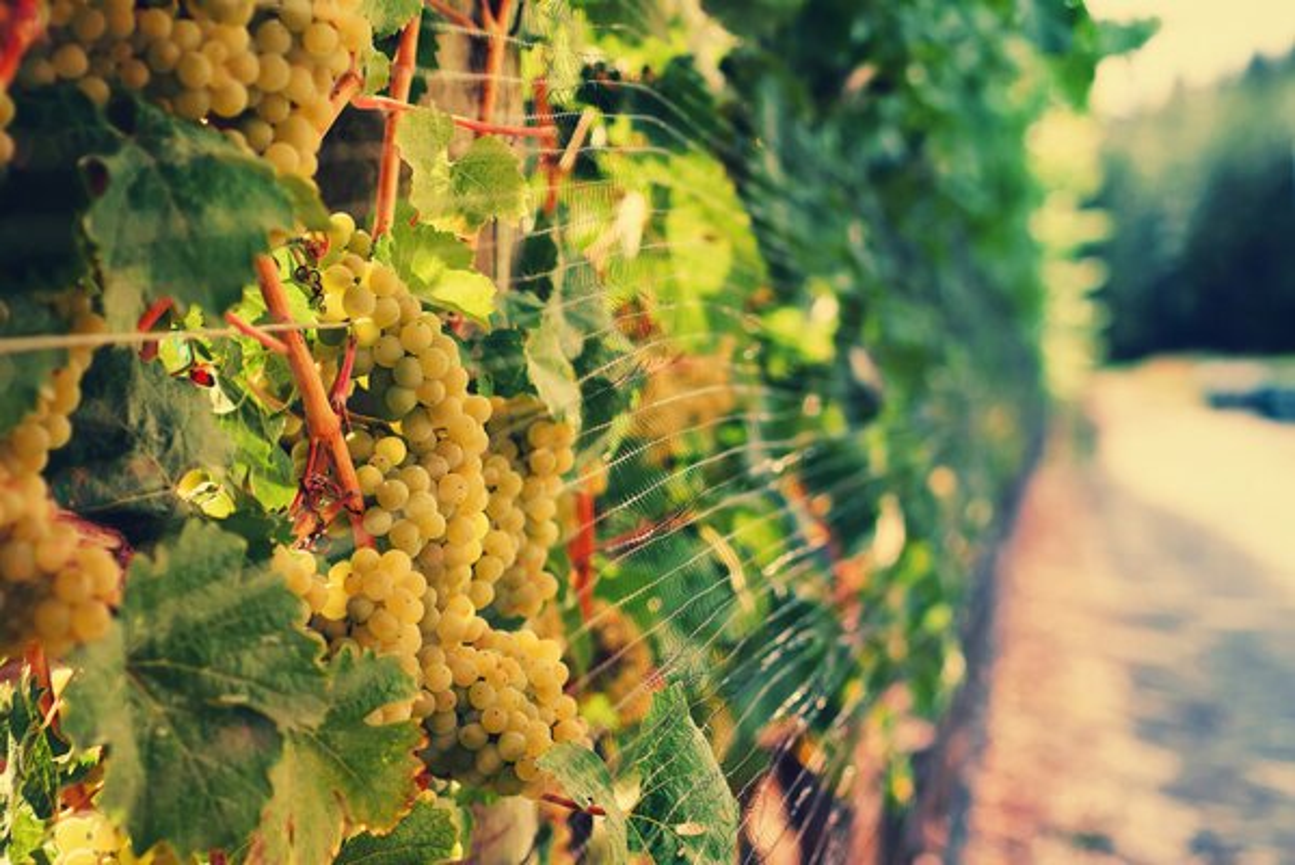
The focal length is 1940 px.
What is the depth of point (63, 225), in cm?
60.0
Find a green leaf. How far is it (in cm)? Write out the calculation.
Position in the image: (197, 690)
Edge pixels: (176, 850), (228, 535)
Span in the image = sqrt((228 - 176)^2 + (850 - 535)^2) = 319 px
Actual span ≈ 10.2 cm
Distance from the camera = focal length * actual span / span in the image = 1940 * 10.2 / 319 = 62.0 cm
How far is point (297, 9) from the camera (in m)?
0.63
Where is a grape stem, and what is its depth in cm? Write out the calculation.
Position in the image: (314, 403)
Edge pixels: (262, 256), (364, 546)
Span in the image = sqrt((364 - 262)^2 + (546 - 256)^2) = 307 px
Actual span ≈ 11.4 cm
Distance from the camera = focal length * actual span / span in the image = 1940 * 11.4 / 307 = 72.0 cm
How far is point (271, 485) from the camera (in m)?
0.76
